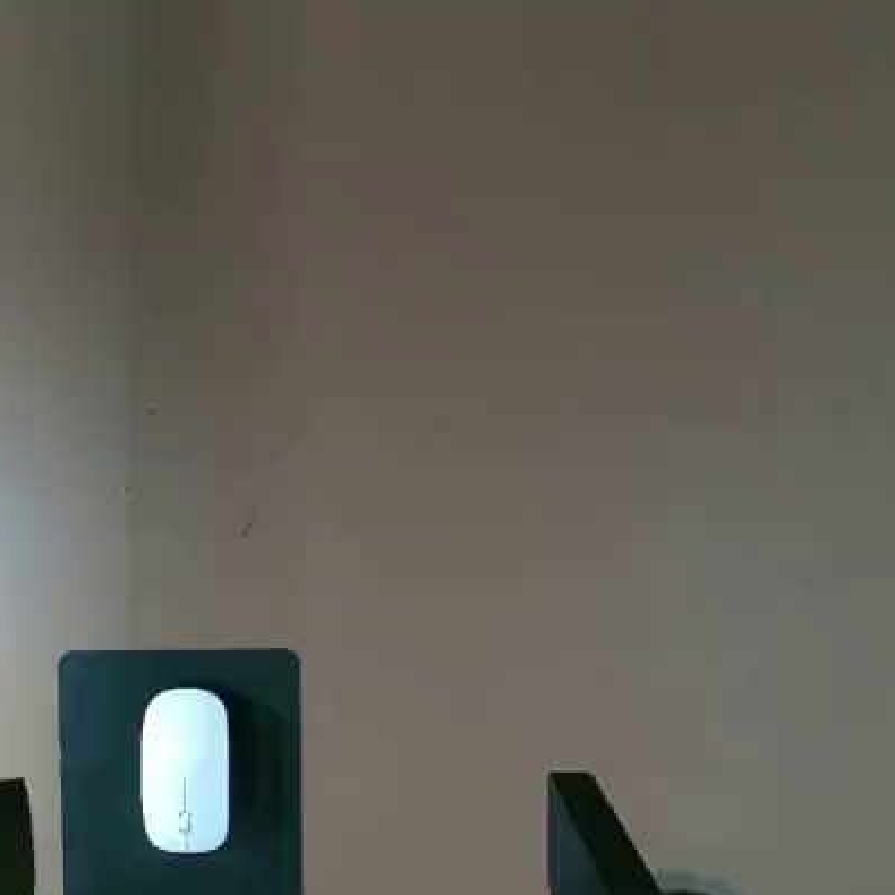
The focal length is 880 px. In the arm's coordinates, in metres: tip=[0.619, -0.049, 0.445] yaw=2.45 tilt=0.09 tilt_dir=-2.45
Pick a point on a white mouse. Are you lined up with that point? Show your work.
White mouse: at (184, 728)
Spot straight below the gripper: (323, 538)
Gap right in the picture ≈ -0.091 m
Gap up in the picture ≈ -0.119 m
Picture right, in the arm's axes = (cos(yaw), sin(yaw)) = (cos(2.45), sin(2.45)) = (-0.770, 0.638)
Picture up, in the arm's axes = (-sin(yaw), cos(yaw)) = (-0.638, -0.770)
Move = gap right · picture right + gap up · picture up = -0.091 · (-0.770, 0.638) + (-0.119) · (-0.638, -0.770) = (0.146, 0.034) m
Target = tip + move = (0.619, -0.049) + (0.146, 0.034) = (0.765, -0.015) m
Length of the move = √(0.146² + 0.034²) = 0.150 m
Lined up (within 0.02 m)? 0.150 ≥ 0.02, so no
